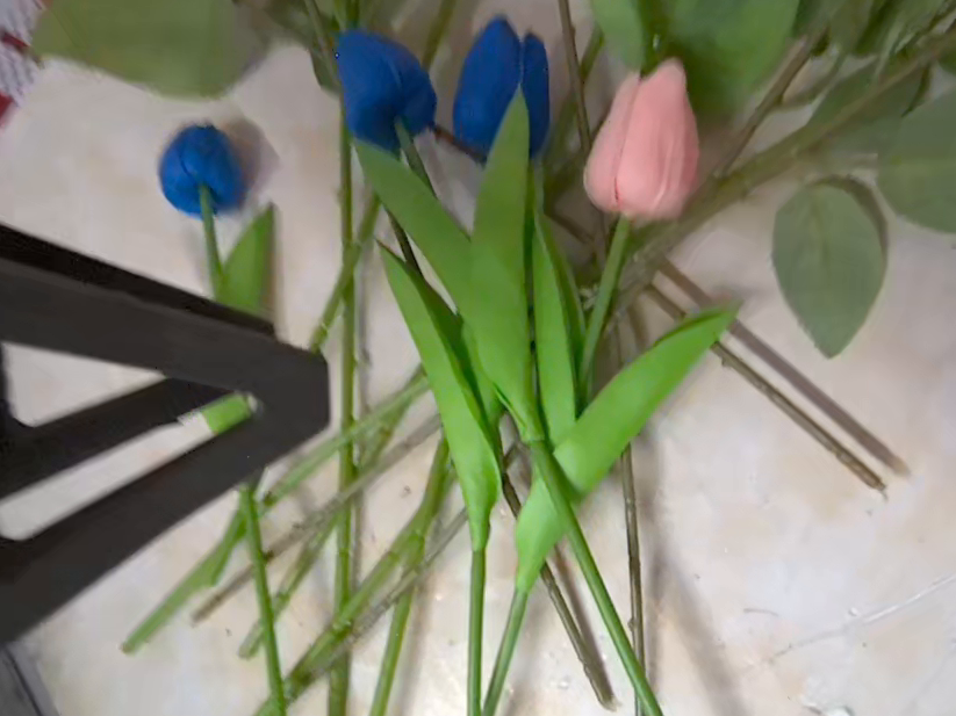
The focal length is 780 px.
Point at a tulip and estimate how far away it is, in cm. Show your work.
Pixel: (507, 67)
Edges: (458, 88), (548, 88)
Span in pixels = 548 - 458 = 90 px
Real span: about 3.2 cm
Distance = focal length * real span / span in pixels = 780 * 3.2 / 90 = 27.7 cm
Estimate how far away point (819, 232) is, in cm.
25.9
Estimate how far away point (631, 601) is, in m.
0.261
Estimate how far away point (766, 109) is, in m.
0.253
